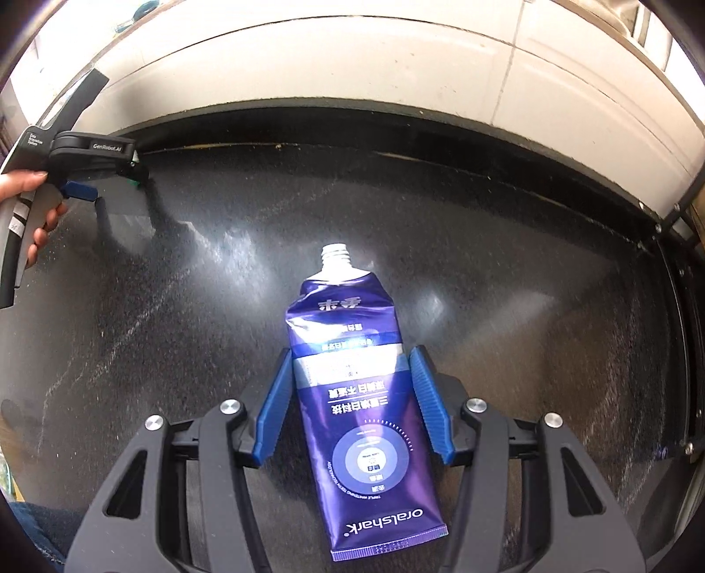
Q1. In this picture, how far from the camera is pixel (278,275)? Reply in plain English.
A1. The z-distance from the camera to pixel (278,275) is 0.155 m.

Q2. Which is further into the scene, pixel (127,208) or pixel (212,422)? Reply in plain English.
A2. Ranking pixel (127,208) and pixel (212,422) by depth, the farther comes out as pixel (127,208).

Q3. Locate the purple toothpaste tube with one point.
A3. (356,397)

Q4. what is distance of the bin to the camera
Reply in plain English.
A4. I can't find the bin in this picture.

